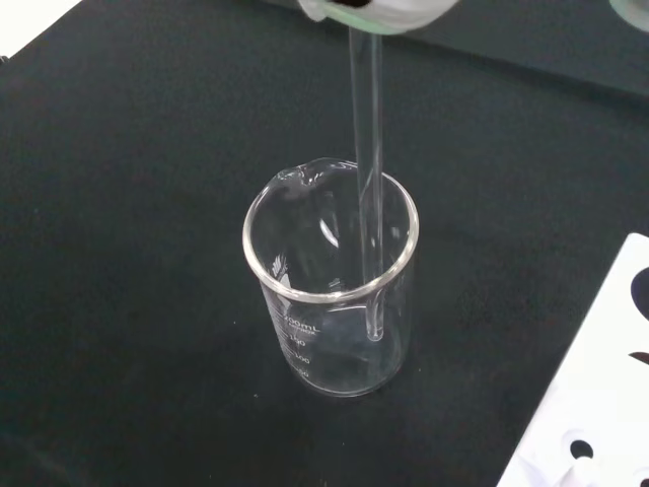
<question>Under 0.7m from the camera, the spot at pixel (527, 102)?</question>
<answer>yep</answer>
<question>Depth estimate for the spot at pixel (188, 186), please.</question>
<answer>around 0.385m</answer>
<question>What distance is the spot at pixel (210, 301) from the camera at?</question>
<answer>around 0.334m</answer>
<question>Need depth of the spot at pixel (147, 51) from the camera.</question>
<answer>around 0.469m</answer>
